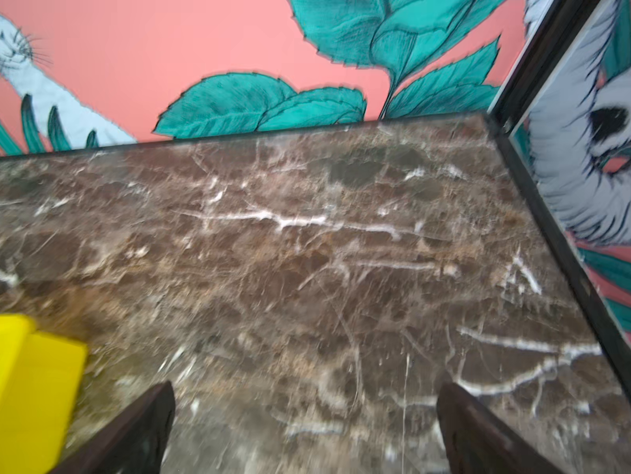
Is the spot at (x=269, y=138) farther from the camera than the spot at (x=202, y=215), or is it the other way around? Tell me briefly. Farther: the spot at (x=269, y=138)
Find the distance between the spot at (x=299, y=161) and the camera. Give it in mm. Roughly is fine. Tell me briefly. 354 millimetres, roughly.
Where along the depth axis is the spot at (x=230, y=248), counting from the camera? Give it in mm. Roughly is fine. Answer in a sentence. It's roughly 297 millimetres from the lens.
